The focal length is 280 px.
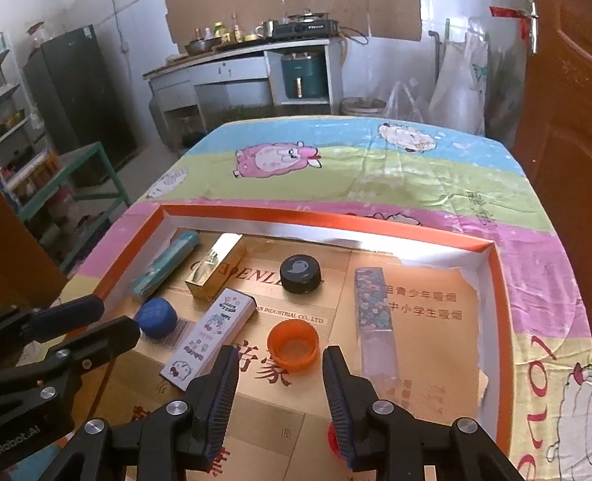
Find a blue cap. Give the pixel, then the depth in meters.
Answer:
(157, 317), 0.178 meters

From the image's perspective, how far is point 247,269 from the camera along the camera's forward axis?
0.225 metres

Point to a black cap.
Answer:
(301, 273)

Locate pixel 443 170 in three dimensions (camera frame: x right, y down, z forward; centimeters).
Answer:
(18.4, -9.3, 31.6)

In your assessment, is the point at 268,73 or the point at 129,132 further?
the point at 129,132

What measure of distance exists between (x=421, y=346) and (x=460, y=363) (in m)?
0.029

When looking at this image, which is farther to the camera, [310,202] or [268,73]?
[268,73]

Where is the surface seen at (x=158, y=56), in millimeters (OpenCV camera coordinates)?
(-1115, -1614, 1838)

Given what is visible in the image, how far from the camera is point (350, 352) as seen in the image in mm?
161

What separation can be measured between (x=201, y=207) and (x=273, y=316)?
0.126 m

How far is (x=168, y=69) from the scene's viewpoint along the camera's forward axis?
4.648ft

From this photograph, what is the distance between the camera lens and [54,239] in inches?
53.37

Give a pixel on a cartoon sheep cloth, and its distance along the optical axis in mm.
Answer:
[279,158], 371 mm

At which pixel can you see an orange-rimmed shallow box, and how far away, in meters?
(501,296), 0.148 meters

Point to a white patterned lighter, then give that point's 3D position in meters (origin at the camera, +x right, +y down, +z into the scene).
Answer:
(210, 335), at (-0.054, 0.059, 0.165)

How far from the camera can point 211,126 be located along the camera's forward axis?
175.5cm

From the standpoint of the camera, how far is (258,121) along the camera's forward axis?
20.07 inches

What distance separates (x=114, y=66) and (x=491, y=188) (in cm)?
295.5

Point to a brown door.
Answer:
(587,149)

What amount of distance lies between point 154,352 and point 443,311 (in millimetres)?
205

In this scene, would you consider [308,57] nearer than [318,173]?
No

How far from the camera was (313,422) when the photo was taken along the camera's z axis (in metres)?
0.132

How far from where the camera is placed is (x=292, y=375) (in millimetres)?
153
